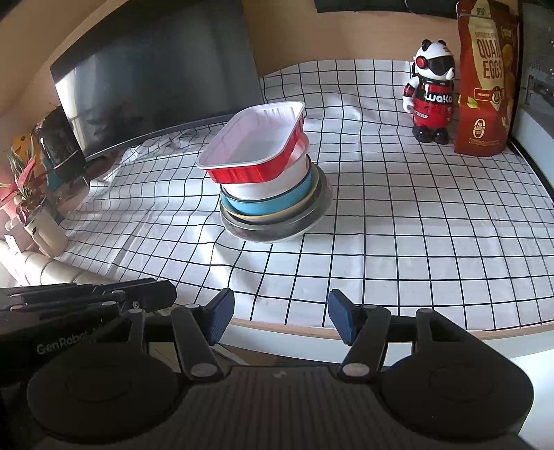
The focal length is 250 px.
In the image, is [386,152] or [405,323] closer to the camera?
[405,323]

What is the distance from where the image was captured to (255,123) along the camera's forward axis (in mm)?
399

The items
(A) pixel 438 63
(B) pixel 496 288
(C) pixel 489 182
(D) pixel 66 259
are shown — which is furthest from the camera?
(D) pixel 66 259

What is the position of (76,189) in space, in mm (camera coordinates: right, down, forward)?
(-827, -175, 810)

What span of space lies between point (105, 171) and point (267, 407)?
1057mm

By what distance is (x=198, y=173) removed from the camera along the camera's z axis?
54.2cm

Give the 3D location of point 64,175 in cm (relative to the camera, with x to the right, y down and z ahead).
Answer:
(-83.8, -22.2, 73.7)

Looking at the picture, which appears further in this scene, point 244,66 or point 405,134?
point 405,134

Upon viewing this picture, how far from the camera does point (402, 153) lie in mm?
503

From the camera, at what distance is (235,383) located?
5.1 cm

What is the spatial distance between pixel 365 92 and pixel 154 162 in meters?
0.584

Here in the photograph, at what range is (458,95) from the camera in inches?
16.36

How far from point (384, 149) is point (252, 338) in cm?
47.3

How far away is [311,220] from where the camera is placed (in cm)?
36.6

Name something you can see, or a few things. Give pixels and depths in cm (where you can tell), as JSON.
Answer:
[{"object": "dark monitor", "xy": [156, 66], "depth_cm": 49.7}, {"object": "yellow-rimmed plate", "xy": [274, 216], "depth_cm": 35.5}, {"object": "white bowl", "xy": [263, 189], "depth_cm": 32.6}, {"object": "potted plant", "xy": [31, 204]}, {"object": "red foil tray", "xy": [253, 142], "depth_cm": 38.4}]

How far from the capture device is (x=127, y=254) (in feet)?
1.558

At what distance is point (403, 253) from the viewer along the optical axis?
1.149 ft

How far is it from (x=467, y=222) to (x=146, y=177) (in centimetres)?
71.7
